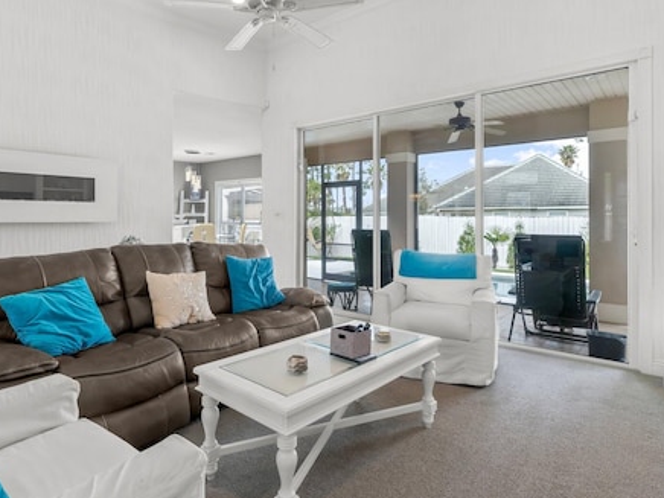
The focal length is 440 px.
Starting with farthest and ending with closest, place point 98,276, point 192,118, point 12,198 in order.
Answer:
point 192,118 → point 12,198 → point 98,276

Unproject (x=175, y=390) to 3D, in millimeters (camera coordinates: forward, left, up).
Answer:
(2338, 826, -741)

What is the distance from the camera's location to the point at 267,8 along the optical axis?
8.98ft

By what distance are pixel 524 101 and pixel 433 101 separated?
32.7 inches

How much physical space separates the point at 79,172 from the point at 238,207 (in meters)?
6.93

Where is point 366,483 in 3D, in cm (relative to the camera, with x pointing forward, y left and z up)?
(198, -14, -100)

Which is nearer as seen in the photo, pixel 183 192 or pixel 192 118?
pixel 192 118

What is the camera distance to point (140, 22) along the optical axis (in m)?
4.49

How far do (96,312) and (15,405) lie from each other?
3.60ft

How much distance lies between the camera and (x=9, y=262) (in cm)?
240

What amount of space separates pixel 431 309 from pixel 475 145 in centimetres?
175

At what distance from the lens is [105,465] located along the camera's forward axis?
128 cm

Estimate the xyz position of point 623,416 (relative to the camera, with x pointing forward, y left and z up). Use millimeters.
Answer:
(2705, -1658, -949)

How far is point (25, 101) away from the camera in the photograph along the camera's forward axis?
3.77m

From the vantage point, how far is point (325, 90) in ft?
17.0

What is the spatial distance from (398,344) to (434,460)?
1.83 ft

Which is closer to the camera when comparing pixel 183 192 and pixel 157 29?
pixel 157 29

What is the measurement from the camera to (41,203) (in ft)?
12.7

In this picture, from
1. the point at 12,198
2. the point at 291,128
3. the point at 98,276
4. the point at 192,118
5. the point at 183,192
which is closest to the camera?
the point at 98,276

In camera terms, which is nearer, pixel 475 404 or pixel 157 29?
pixel 475 404

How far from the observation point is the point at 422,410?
8.27 feet

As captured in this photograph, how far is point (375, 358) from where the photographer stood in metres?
2.20

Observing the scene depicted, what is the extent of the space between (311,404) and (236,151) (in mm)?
8720
